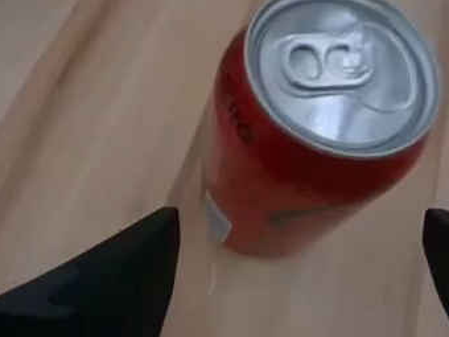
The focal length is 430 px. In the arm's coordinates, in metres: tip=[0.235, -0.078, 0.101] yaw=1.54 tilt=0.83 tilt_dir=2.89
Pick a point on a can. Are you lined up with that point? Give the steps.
Can: at (326, 87)
Where the gripper would land if lowered straight down: (242, 293)
Gap right in the picture ≈ 0.000 m
Gap up in the picture ≈ 0.032 m
Picture right, in the arm's axes = (cos(yaw), sin(yaw)) = (cos(1.54), sin(1.54)) = (0.031, 1.000)
Picture up, in the arm's axes = (-sin(yaw), cos(yaw)) = (-1.000, 0.031)
Move = gap right × picture right + gap up × picture up = 0.000 × (0.031, 1.000) + 0.032 × (-1.000, 0.031) = (-0.032, 0.001) m
New position = tip + move = (0.235, -0.078) + (-0.032, 0.001) = (0.203, -0.077) m
Length of the move = √((-0.032)² + 0.001²) = 0.032 m
Lined up (within 0.02 m)? 0.032 ≥ 0.02, so no
